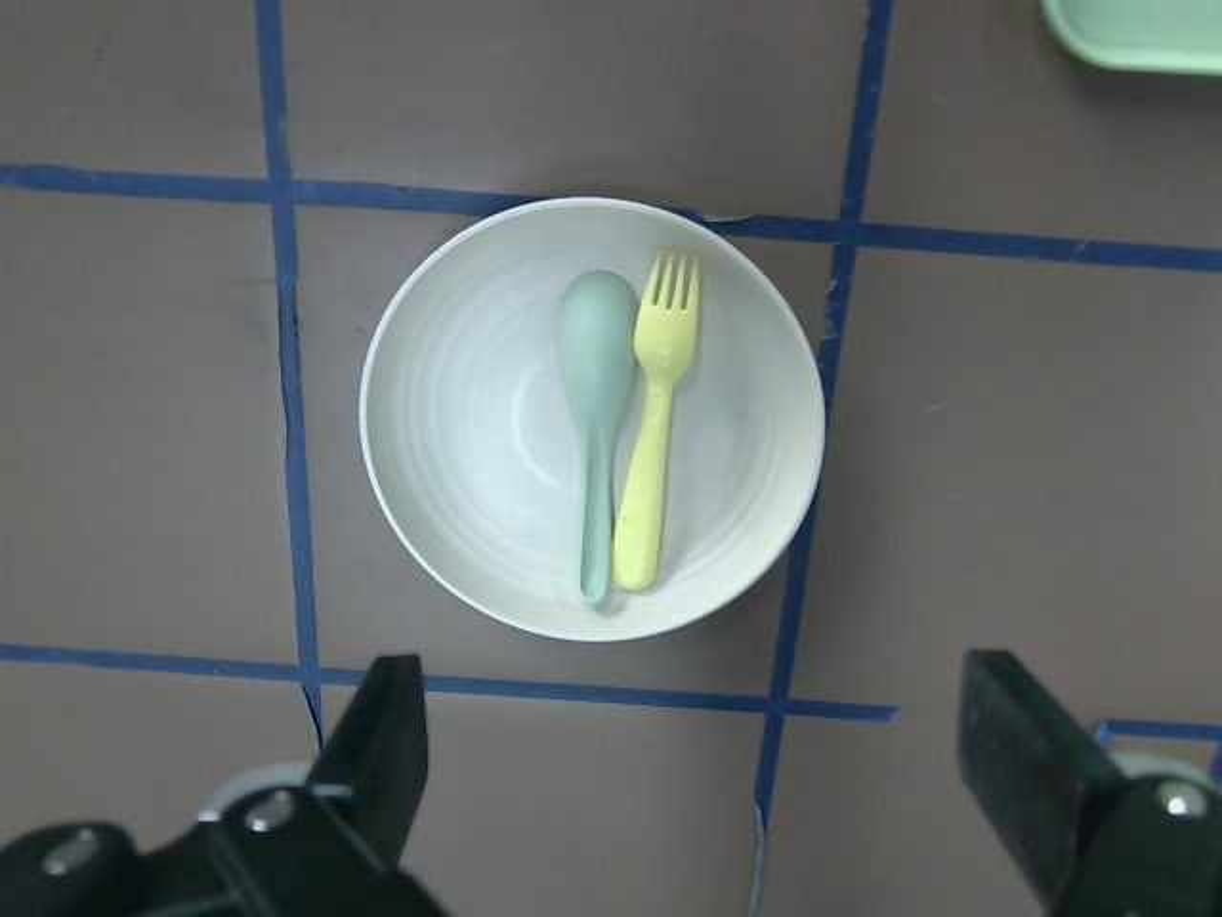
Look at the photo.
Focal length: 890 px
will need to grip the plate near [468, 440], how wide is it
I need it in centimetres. 19.7 centimetres.
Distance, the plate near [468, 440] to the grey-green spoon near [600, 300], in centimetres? 8.9 centimetres.
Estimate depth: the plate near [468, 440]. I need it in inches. 16.0 inches.
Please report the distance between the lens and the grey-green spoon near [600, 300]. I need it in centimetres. 38.2 centimetres.
